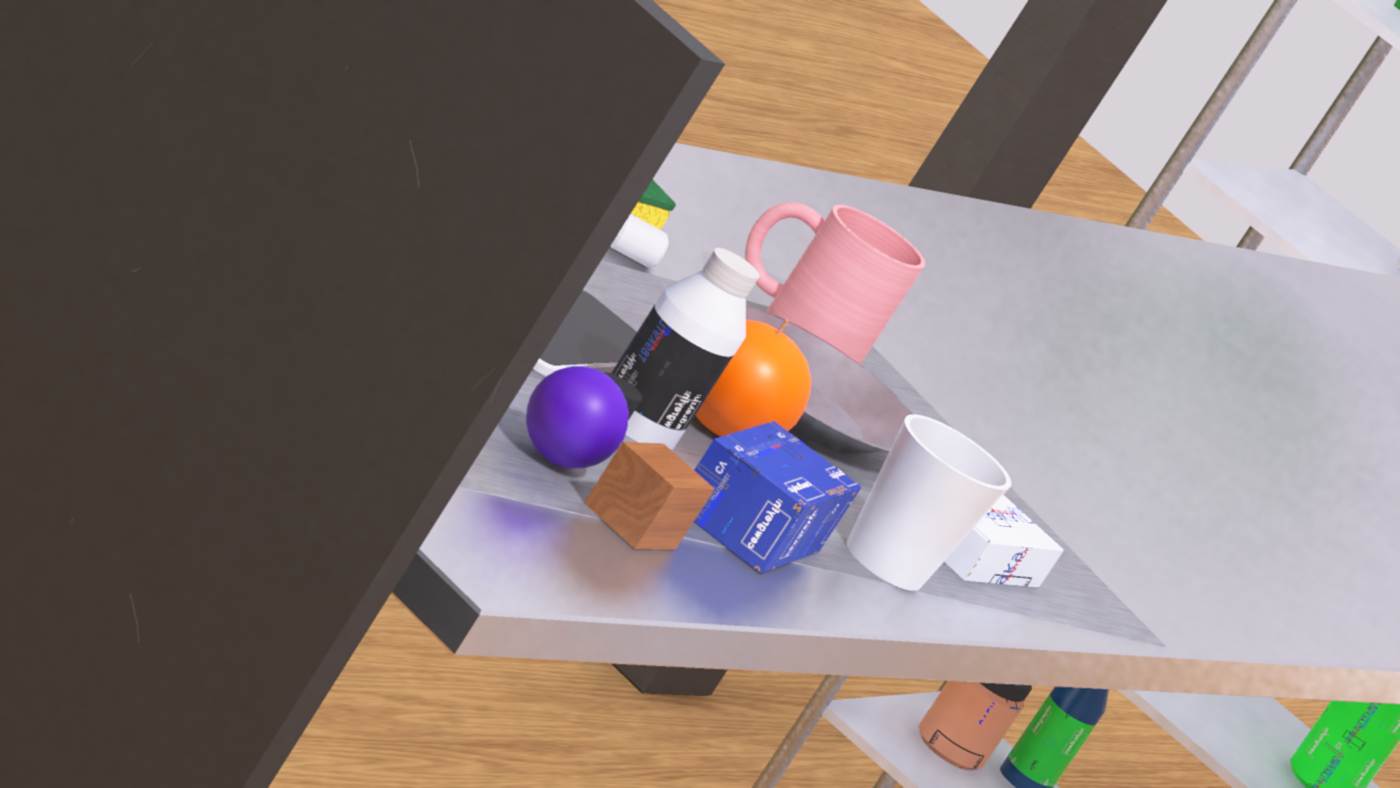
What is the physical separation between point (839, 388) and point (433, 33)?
2.578 feet

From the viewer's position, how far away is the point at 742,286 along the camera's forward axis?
3.18 m

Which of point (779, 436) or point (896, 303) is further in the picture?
point (896, 303)

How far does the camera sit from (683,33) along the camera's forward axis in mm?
2660

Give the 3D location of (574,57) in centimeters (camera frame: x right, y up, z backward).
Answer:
(-6.0, 16.2, -268.1)

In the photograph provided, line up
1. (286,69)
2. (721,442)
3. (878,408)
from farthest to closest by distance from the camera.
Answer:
(878,408) > (721,442) > (286,69)

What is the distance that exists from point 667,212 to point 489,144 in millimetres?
847

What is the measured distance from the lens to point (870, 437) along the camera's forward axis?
11.241ft

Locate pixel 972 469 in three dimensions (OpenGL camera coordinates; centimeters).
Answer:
(15.9, -4.4, -325.8)

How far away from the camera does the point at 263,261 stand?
2.78m

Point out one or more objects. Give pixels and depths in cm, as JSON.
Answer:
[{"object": "mug", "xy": [839, 275], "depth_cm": 348.1}, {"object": "plug", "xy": [641, 242], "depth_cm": 348.3}]

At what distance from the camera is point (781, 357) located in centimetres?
325.8

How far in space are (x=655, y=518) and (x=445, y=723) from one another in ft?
6.77

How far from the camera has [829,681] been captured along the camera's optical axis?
5.01 metres

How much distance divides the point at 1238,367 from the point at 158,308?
1440mm

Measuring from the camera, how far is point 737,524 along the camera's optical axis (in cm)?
312.0

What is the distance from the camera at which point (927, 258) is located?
3.88m

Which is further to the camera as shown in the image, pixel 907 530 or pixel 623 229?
pixel 623 229
